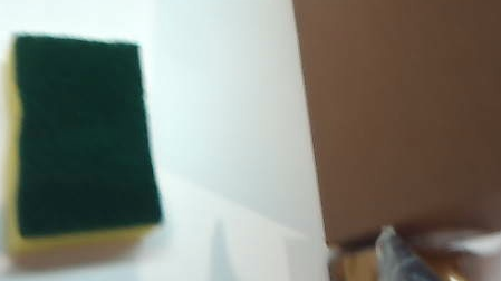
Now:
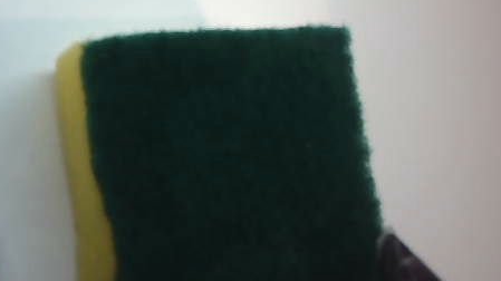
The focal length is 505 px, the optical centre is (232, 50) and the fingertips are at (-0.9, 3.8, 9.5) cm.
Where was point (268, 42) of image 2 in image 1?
[99, 46]
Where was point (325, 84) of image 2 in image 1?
[126, 66]
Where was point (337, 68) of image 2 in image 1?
[133, 60]
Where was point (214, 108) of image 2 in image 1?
[71, 68]
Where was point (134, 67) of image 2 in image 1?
[35, 47]
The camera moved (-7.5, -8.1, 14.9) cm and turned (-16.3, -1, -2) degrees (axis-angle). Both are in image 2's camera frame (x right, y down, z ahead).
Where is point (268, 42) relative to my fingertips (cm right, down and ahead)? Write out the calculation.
Same point in image 1: (99, 46)
Lens distortion: small
With the camera's turn undone = (99, 46) rotated by (16.3, 1, 2) degrees = (105, -106)
Parallax in x = 105 - 268 = -163 px
Pixels from centre = 105 - 232 = -127 px
Depth = (focal length * move right - pixels from centre * move ahead) / parallax = (505 * (-7.5) - (-127) * 14.9) / (-163) = (-3787.5 - (-1892.3)) / (-163) = -1895.2 / (-163) = 11.6 cm
Right of the camera = (x - centre x) * depth / focal length = (268 - 232) * 11.6 / 505 = 0.8 cm
Down from the camera = (y - centre y) * depth / focal length = (42 - 50) * 11.6 / 505 = -0.2 cm
Offset = (right, down, depth) - fingertips = (0.8, -0.2, 11.6) - (-0.9, 3.8, 9.5) = (1.7, -4.0, 2.1) cm
Between the fingers? no
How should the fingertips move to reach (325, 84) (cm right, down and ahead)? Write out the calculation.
Same point in image 1: (126, 66)
Lens distortion: small
With the camera's turn undone = (126, 66) rotated by (16.3, 1, 2) degrees = (134, -84)
Parallax in x = 134 - 325 = -191 px
Pixels from centre = 134 - 232 = -98 px
Depth = (focal length * move right - pixels from centre * move ahead) / parallax = (505 * (-7.5) - (-98) * 14.9) / (-191) = (-3787.5 - (-1460.2)) / (-191) = -2327.3 / (-191) = 12.2 cm
Right of the camera = (x - centre x) * depth / focal length = (325 - 232) * 12.2 / 505 = 2.2 cm
Down from the camera = (y - centre y) * depth / focal length = (84 - 50) * 12.2 / 505 = 0.8 cm
Offset = (right, down, depth) - fingertips = (2.2, 0.8, 12.2) - (-0.9, 3.8, 9.5) = (3.1, -3.0, 2.7) cm
Between the fingers? no
